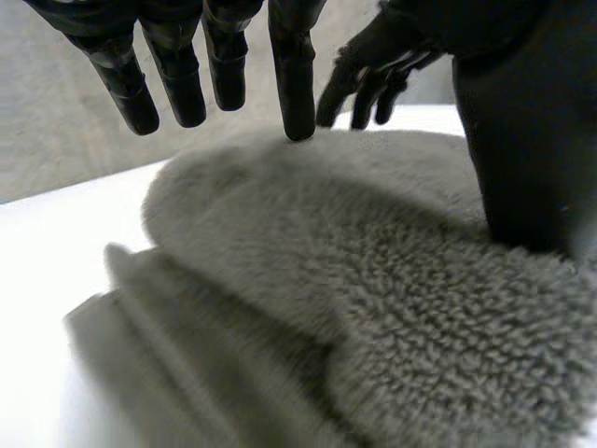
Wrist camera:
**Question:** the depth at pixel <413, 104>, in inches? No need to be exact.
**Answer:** 41

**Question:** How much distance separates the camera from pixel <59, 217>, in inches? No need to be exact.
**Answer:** 17

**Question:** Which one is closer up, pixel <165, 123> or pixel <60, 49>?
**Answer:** pixel <60, 49>

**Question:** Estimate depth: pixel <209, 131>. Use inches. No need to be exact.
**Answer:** 27

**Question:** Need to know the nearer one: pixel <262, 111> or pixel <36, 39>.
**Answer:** pixel <36, 39>

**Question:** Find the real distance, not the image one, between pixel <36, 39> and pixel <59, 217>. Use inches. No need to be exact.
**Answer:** 10

